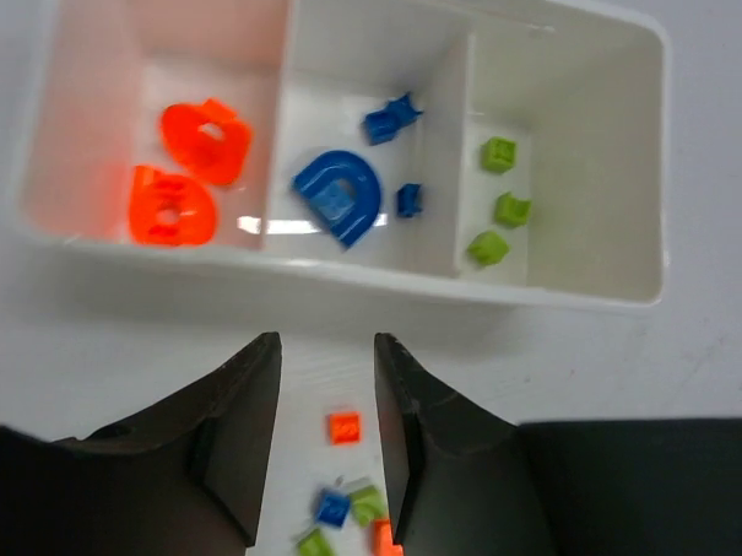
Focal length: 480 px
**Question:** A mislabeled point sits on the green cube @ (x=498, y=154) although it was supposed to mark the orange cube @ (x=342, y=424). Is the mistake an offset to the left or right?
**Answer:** right

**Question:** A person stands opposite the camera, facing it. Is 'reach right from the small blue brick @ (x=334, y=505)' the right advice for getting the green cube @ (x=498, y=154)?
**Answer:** no

